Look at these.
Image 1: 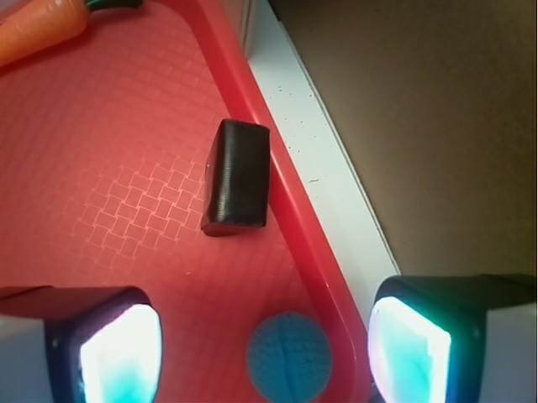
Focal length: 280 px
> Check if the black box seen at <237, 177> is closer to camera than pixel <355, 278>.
Yes
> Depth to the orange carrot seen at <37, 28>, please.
Depth: 13.5 centimetres.
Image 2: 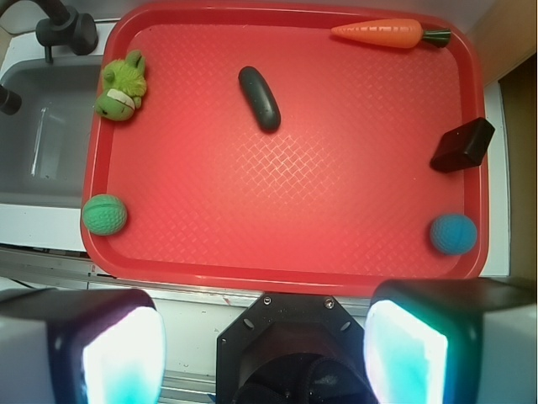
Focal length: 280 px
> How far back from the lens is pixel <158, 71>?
It's 30.8 centimetres away.
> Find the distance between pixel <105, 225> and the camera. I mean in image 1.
Roughly 14.2 centimetres.
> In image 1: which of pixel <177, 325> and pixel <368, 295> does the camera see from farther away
I think pixel <368, 295>.
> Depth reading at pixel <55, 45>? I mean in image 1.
I'd say 14.9 centimetres.
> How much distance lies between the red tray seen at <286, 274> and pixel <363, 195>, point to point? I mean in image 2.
Looks like 11.4 centimetres.
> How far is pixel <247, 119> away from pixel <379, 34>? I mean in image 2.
roughly 17.4 centimetres
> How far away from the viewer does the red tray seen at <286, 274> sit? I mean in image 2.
I'd say 27.8 centimetres.
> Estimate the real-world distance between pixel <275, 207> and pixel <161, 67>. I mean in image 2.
Roughly 20.5 centimetres in a straight line.
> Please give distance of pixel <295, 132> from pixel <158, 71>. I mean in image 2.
Best guess: 17.0 centimetres.
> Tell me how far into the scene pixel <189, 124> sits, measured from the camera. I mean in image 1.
It's roughly 15.7 centimetres from the lens.
